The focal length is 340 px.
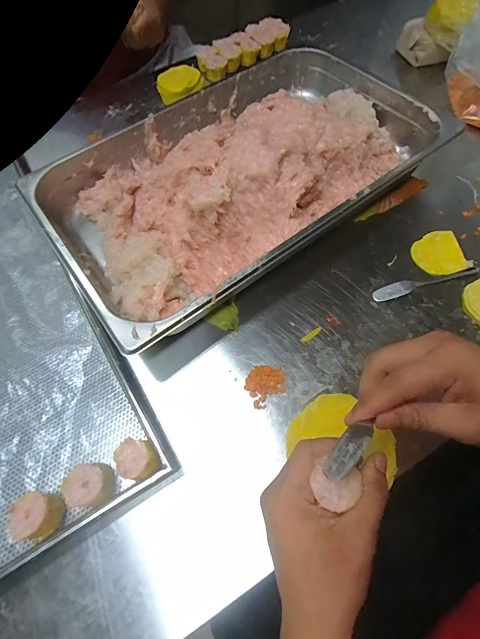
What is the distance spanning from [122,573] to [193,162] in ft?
1.487

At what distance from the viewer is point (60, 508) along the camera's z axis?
0.323m

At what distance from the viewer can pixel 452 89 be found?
0.565 metres

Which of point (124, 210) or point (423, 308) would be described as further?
point (124, 210)

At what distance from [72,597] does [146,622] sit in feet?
0.243

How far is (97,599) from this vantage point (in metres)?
0.311

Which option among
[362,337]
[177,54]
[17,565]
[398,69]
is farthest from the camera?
[177,54]

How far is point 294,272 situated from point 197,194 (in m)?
0.157

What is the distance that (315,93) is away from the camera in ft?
1.958

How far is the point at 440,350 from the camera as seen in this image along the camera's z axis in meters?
0.233

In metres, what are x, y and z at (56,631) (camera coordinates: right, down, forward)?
(-0.162, 0.276, 0.302)

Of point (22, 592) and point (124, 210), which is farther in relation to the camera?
point (124, 210)

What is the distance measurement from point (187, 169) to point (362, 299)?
27.6cm

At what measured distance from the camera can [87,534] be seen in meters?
0.332

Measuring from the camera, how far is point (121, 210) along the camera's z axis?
469 mm

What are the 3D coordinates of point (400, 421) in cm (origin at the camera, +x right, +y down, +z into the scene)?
(11.2, 7.1, 23.9)

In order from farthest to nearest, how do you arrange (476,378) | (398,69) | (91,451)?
(398,69) → (91,451) → (476,378)

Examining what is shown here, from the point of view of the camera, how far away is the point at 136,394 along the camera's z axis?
14.78 inches

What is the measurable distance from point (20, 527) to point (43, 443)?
8.4 cm

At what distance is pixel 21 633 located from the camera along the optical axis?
304 millimetres

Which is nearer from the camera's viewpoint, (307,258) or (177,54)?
(307,258)

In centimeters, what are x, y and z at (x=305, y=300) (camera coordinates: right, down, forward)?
(8.3, -2.4, 43.1)

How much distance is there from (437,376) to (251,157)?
31.2 cm
